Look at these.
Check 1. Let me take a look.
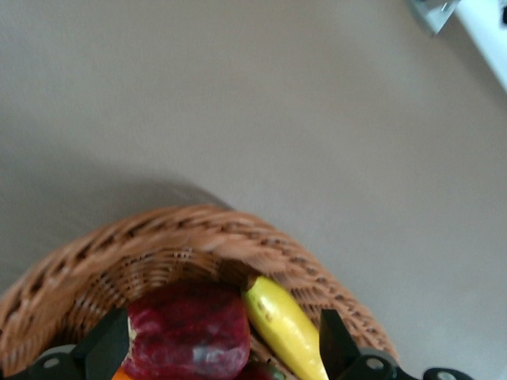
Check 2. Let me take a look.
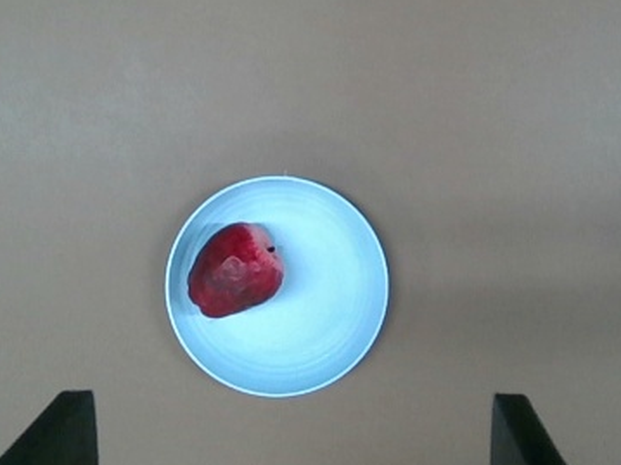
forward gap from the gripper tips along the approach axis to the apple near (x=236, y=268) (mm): 379
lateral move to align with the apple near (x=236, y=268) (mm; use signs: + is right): -71
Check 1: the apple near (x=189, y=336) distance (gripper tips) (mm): 39
